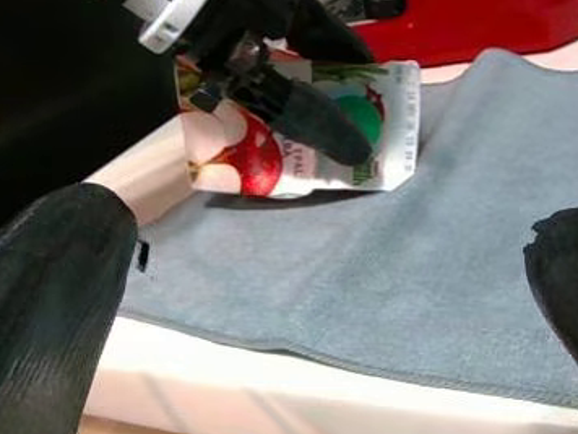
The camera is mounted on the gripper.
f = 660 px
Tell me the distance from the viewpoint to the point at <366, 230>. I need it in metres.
approximately 0.299 m
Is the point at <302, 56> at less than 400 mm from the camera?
yes
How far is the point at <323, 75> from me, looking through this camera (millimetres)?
approximately 319 mm
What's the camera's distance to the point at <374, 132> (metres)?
approximately 0.328 m
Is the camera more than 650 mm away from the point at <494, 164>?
no
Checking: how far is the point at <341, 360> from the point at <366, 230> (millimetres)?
approximately 82 mm
